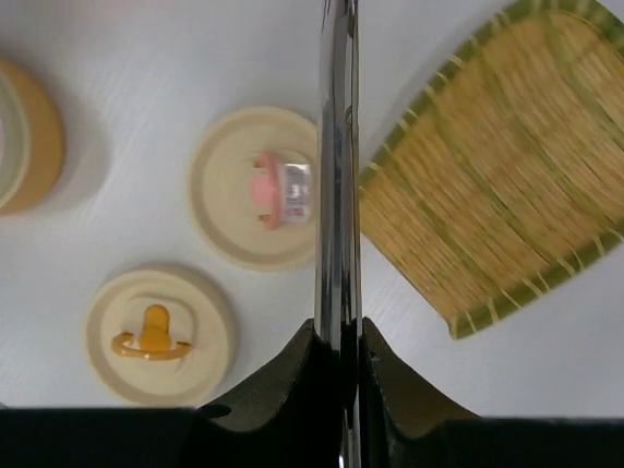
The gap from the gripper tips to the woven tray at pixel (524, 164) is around 219 mm.
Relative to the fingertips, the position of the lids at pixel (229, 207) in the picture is higher.
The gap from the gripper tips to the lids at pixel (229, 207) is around 188 mm.
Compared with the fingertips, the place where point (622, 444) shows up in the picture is lower.
